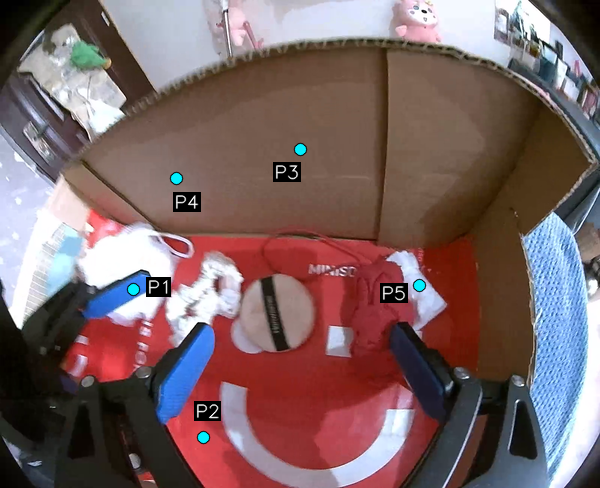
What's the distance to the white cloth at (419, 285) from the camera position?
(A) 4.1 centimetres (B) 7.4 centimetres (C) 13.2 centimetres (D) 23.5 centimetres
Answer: C
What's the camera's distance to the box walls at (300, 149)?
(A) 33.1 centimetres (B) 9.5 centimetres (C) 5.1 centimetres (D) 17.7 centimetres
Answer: B
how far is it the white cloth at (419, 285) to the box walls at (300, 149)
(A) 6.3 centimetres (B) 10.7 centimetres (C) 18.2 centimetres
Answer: B
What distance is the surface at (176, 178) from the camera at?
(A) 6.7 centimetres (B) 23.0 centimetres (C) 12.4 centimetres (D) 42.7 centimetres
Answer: C
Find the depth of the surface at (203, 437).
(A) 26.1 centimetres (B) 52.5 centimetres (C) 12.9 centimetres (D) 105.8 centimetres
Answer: C
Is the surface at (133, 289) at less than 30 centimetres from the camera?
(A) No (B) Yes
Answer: B
